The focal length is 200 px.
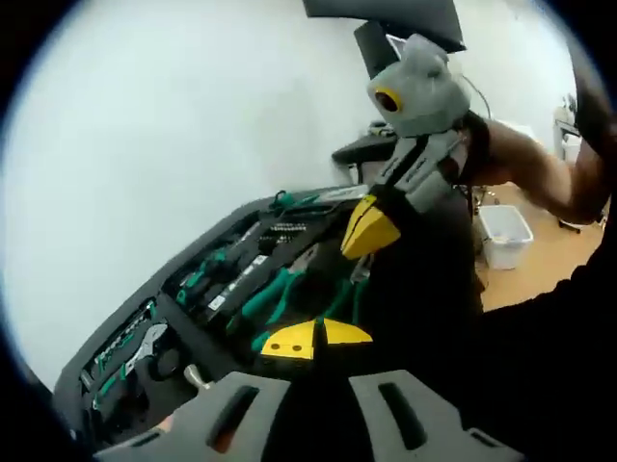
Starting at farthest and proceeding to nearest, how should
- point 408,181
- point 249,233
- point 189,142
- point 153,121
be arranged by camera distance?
1. point 189,142
2. point 153,121
3. point 249,233
4. point 408,181

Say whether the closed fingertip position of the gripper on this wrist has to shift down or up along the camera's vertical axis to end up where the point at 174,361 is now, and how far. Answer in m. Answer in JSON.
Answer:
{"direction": "down", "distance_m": 0.076}

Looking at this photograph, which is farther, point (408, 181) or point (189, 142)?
point (189, 142)

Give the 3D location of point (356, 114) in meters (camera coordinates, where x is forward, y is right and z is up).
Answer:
(1.418, 0.352, 0.943)

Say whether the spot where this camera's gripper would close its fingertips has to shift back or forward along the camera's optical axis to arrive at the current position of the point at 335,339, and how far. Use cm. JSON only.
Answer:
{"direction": "back", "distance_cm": 3.9}

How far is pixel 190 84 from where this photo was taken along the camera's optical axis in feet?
1.614

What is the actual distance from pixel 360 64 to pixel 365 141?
1085mm

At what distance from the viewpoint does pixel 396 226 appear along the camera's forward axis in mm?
137

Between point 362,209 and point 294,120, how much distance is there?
934 mm

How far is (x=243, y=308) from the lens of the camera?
18.7 cm

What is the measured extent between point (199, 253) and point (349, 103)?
150.1 centimetres

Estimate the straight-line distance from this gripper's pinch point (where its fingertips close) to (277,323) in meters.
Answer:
0.050

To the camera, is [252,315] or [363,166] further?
[363,166]

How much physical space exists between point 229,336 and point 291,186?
84.8cm

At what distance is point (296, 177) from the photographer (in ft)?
3.176

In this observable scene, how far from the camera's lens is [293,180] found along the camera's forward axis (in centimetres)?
95.1

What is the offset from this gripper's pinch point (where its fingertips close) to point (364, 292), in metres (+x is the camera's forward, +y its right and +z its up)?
(0.031, 0.045, 0.002)

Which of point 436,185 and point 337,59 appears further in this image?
point 337,59

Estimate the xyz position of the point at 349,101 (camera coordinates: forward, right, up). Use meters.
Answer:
(1.328, 0.287, 1.005)

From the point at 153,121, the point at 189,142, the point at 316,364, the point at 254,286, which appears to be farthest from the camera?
the point at 189,142

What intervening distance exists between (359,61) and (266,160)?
1689 millimetres

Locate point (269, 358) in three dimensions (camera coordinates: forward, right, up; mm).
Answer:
(67, -17, -50)

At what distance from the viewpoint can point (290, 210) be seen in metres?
0.386

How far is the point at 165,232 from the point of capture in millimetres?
511

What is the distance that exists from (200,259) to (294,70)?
1.091m

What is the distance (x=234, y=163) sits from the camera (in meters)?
0.700

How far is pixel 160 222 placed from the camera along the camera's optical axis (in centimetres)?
49.5
